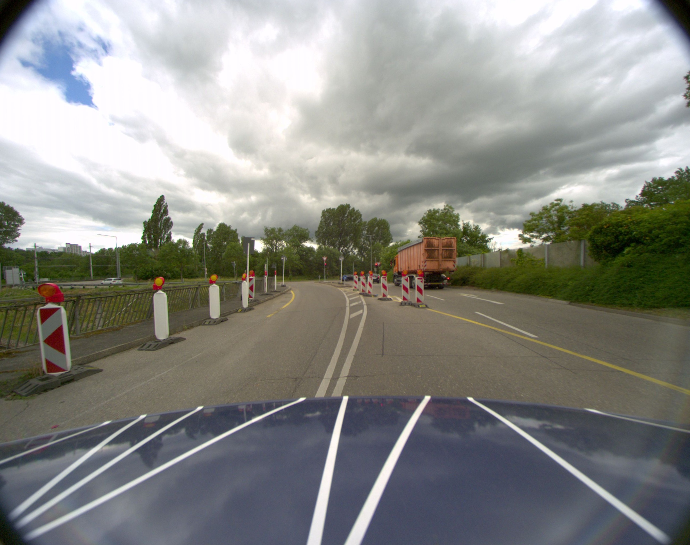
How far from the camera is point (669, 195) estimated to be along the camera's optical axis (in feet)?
74.3

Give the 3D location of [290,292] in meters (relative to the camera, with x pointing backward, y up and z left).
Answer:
(-20.18, -1.43, 4.62)

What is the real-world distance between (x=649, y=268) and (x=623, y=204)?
109 feet

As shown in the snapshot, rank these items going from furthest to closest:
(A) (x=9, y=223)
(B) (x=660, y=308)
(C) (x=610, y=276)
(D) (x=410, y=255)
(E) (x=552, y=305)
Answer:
(A) (x=9, y=223), (D) (x=410, y=255), (E) (x=552, y=305), (C) (x=610, y=276), (B) (x=660, y=308)

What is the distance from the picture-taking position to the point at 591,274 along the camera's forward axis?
8.90 meters

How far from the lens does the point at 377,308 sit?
37.3 ft

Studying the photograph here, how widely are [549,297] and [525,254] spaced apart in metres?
4.91

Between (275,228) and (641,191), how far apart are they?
2787 inches

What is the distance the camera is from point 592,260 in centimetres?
958

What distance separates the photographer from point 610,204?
26.8 m

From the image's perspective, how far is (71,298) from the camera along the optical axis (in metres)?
32.2

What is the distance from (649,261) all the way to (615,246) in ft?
4.83

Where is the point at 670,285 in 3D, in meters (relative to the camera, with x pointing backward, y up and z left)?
(-6.77, -0.30, -9.07)

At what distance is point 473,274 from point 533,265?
4814 millimetres

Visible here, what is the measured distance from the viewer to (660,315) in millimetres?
6660

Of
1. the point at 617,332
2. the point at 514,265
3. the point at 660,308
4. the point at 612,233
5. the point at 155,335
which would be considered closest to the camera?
the point at 155,335

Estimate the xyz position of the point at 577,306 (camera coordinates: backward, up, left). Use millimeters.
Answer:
(-8873, -1154, -8470)

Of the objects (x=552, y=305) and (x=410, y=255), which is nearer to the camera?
(x=552, y=305)

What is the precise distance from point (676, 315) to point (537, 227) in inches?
334

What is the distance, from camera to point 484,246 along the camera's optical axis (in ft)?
150

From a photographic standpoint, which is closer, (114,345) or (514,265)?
(114,345)

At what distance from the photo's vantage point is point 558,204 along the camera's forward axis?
1253 centimetres

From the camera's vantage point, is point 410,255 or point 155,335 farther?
point 410,255
